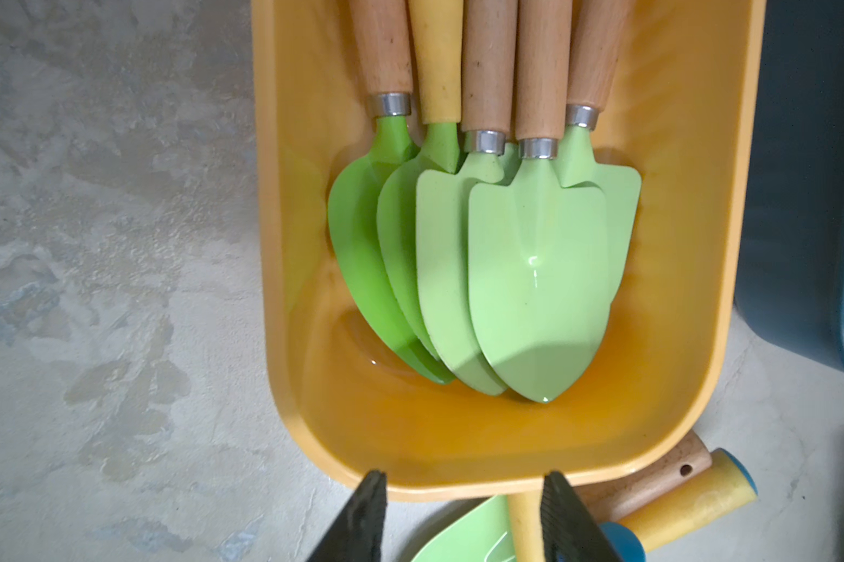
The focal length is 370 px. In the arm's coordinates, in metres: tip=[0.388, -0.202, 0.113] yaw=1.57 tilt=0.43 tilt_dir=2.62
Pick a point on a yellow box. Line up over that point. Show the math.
Yellow box: at (454, 442)
Going straight down, the gripper lands at: (440, 387)
Offset right in the picture ≈ 0.003 m
Offset up in the picture ≈ -0.014 m
Picture right, in the arm's axes = (cos(yaw), sin(yaw)) = (cos(1.57), sin(1.57)) = (0.001, 1.000)
Picture up, in the arm's axes = (-sin(yaw), cos(yaw)) = (-1.000, 0.001)
Move = offset right * picture right + offset up * picture up = 0.003 * (0.001, 1.000) + (-0.014) * (-1.000, 0.001) = (0.014, 0.003) m
Target = tip + move = (0.388, -0.202) + (0.014, 0.003) = (0.402, -0.199) m
Length of the move = sqrt(0.014^2 + 0.003^2) = 0.014 m
Lined up to begin with (within 0.02 m)? 0.014 < 0.02, so yes
